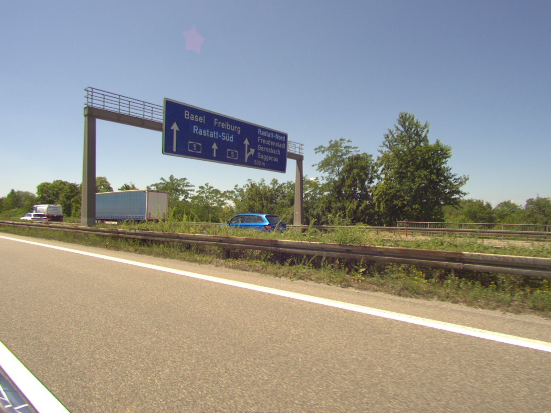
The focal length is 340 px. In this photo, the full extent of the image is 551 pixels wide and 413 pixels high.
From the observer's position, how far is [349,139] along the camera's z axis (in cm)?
3579

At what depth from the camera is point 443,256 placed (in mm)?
6253

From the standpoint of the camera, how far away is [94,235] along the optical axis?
15.3m

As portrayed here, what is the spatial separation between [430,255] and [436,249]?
0.43m

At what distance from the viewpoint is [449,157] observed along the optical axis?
27.7 metres

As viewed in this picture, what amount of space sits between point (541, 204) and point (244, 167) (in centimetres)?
7598

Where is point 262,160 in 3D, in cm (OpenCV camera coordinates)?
(-111, -369, 2849)

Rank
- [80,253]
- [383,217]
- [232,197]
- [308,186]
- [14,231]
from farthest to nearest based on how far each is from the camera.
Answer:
[232,197] > [308,186] > [383,217] > [14,231] > [80,253]

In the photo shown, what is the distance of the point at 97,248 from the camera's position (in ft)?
44.0

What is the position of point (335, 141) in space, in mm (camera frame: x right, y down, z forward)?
(6102, -6384, 34996)

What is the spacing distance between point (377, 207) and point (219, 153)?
1426cm

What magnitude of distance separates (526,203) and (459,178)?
224 feet

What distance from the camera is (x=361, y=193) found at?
108 ft

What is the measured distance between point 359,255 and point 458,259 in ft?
6.02

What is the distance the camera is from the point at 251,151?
27.6m

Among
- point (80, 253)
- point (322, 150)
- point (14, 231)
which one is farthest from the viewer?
point (322, 150)

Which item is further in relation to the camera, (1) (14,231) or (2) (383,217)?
(2) (383,217)

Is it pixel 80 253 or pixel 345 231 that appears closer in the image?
pixel 345 231

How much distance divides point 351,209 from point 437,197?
715 cm

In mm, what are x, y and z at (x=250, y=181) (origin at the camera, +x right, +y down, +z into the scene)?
(-3116, -3118, 43366)

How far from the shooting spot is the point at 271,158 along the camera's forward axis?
29362 mm

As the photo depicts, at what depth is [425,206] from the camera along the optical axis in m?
27.7

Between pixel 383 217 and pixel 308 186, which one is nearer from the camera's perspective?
pixel 383 217
